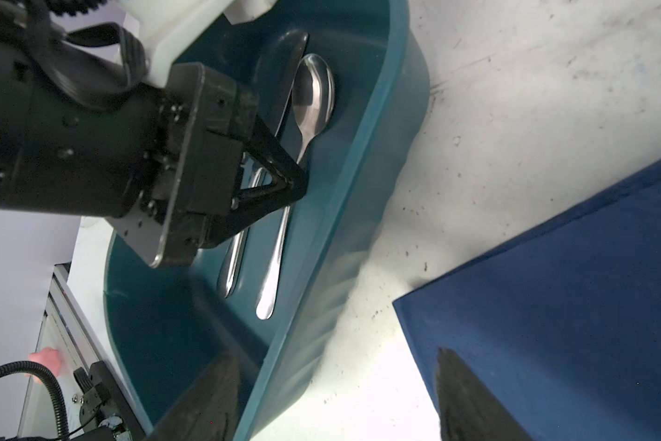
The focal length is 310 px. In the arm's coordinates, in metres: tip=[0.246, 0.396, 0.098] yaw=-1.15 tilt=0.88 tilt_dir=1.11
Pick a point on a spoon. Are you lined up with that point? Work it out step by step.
Spoon: at (313, 83)
Going straight down, the gripper lands at: (411, 323)
Offset right in the picture ≈ -0.060 m
Offset up in the picture ≈ 0.129 m
Picture right, in the arm's axes = (cos(yaw), sin(yaw)) = (cos(-1.15), sin(-1.15)) = (0.408, -0.913)
Picture up, in the arm's axes = (-sin(yaw), cos(yaw)) = (0.913, 0.408)
Move = offset right × picture right + offset up × picture up = -0.060 × (0.408, -0.913) + 0.129 × (0.913, 0.408) = (0.093, 0.107) m
New position = tip + move = (0.246, 0.396) + (0.093, 0.107) = (0.339, 0.503) m
Distance to move = √(0.093² + 0.107²) = 0.142 m
Lined up (within 0.02 m)? 0.142 ≥ 0.02, so no
